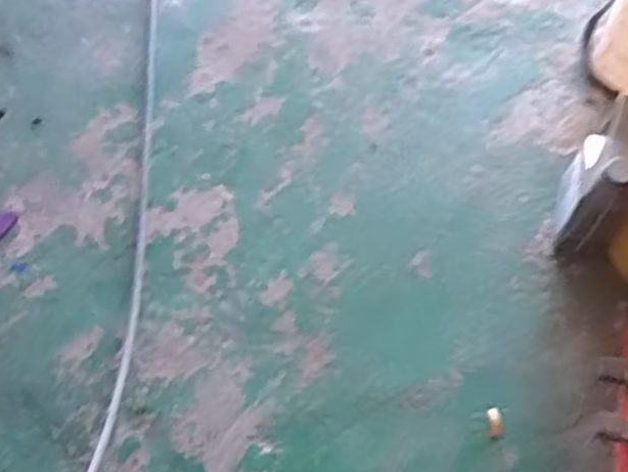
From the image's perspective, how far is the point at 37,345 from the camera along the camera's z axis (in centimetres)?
150.4

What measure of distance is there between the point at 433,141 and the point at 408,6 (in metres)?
0.398

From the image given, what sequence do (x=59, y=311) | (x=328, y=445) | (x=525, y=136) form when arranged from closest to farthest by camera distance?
(x=328, y=445) < (x=59, y=311) < (x=525, y=136)

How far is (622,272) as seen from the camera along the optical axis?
1400 mm

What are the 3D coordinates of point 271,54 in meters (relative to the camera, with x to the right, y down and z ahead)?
(-0.100, -0.420, 1.805)

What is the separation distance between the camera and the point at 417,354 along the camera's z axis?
147.3 cm

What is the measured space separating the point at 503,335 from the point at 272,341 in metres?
0.450

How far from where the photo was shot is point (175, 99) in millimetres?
1743

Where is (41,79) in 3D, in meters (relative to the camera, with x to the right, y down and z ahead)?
(-0.634, -0.361, 1.791)

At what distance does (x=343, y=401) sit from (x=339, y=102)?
69.0 cm

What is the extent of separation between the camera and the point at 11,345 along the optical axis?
1506 mm

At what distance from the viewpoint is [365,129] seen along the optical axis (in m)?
1.712

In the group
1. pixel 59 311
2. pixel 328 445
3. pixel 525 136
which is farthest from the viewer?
pixel 525 136

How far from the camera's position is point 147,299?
1.526m

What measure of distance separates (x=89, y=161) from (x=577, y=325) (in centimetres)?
107.8

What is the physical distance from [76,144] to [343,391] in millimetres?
820

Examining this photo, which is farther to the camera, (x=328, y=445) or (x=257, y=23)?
(x=257, y=23)

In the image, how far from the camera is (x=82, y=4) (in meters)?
1.866

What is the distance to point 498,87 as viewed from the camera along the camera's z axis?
1754 millimetres

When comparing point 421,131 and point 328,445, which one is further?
point 421,131

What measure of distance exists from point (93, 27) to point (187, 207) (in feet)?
1.789

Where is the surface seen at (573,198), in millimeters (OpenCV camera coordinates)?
(478, -68, 1416)

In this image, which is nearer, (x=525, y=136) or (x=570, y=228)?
(x=570, y=228)
